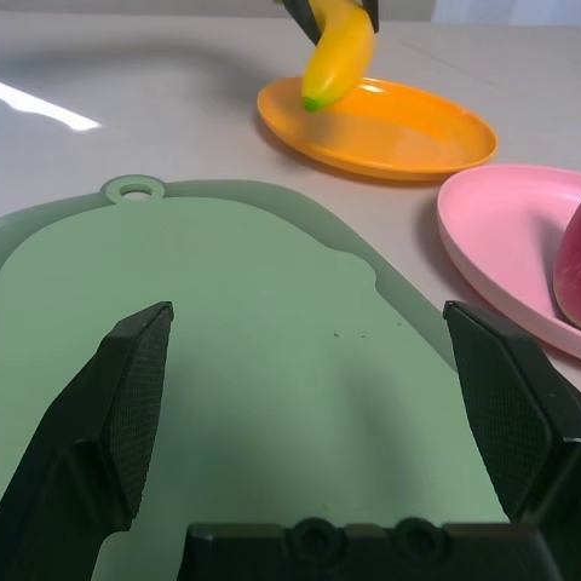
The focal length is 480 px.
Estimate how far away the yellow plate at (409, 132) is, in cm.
38.4
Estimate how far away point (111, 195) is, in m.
0.29
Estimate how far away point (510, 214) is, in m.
0.32
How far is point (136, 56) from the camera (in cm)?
48.5
